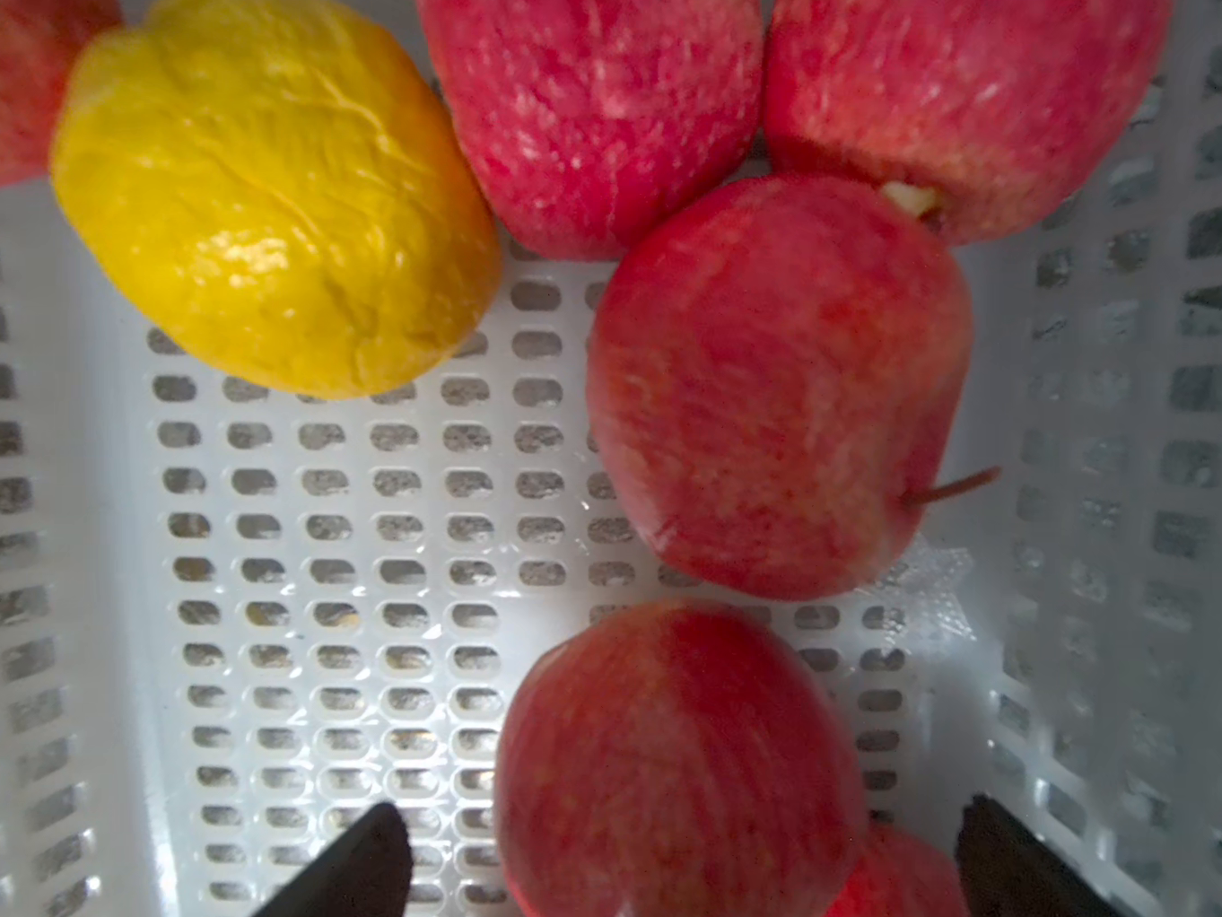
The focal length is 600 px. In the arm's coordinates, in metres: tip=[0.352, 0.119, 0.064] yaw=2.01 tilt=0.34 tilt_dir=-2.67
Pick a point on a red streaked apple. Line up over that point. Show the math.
Red streaked apple: pixel (679, 796)
Spot straight below the gripper: (680, 837)
Offset right in the picture ≈ 0.000 m
Offset up in the picture ≈ 0.013 m
Picture right, in the arm's axes = (cos(yaw), sin(yaw)) = (cos(2.01), sin(2.01)) = (-0.425, 0.905)
Picture up, in the arm's axes = (-sin(yaw), cos(yaw)) = (-0.905, -0.425)
Move = offset right × picture right + offset up × picture up = 0.000 × (-0.425, 0.905) + 0.013 × (-0.905, -0.425) = (-0.012, -0.006) m
New position = tip + move = (0.352, 0.119) + (-0.012, -0.006) = (0.340, 0.113) m
Distance to move = √((-0.012)² + (-0.006)²) = 0.013 m
Lined up to begin with (within 0.02 m)? 0.013 < 0.02, so yes
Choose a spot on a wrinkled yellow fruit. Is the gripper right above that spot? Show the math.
Wrinkled yellow fruit: pixel (274, 186)
Spot straight below the gripper: (680, 837)
Offset right in the picture ≈ -0.051 m
Offset up in the picture ≈ 0.088 m
Picture right, in the arm's axes = (cos(yaw), sin(yaw)) = (cos(2.01), sin(2.01)) = (-0.425, 0.905)
Picture up, in the arm's axes = (-sin(yaw), cos(yaw)) = (-0.905, -0.425)
Move = offset right × picture right + offset up × picture up = -0.051 × (-0.425, 0.905) + 0.088 × (-0.905, -0.425) = (-0.058, -0.084) m
New position = tip + move = (0.352, 0.119) + (-0.058, -0.084) = (0.294, 0.035) m
Distance to move = √((-0.058)² + (-0.084)²) = 0.102 m
Lined up (within 0.02 m)? 0.102 ≥ 0.02, so no
